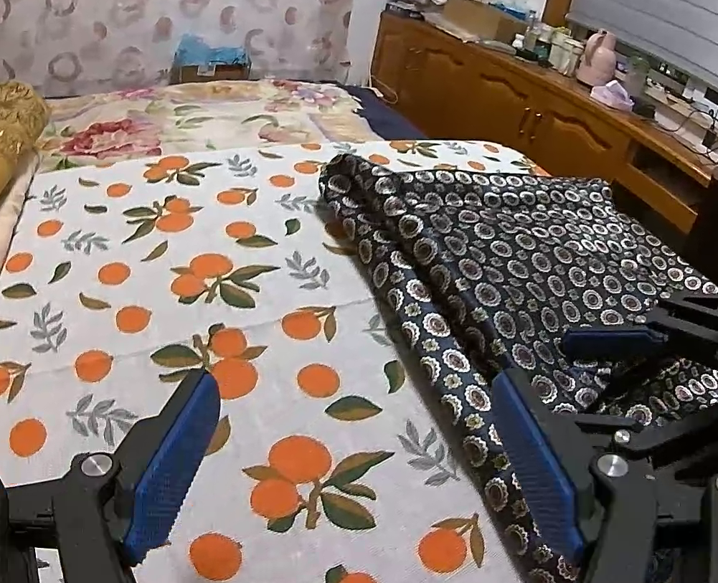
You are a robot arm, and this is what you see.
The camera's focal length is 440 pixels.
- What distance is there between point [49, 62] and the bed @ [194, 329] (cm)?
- 190.7 centimetres
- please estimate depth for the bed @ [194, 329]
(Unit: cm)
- 21.7 centimetres
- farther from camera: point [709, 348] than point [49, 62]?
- Nope
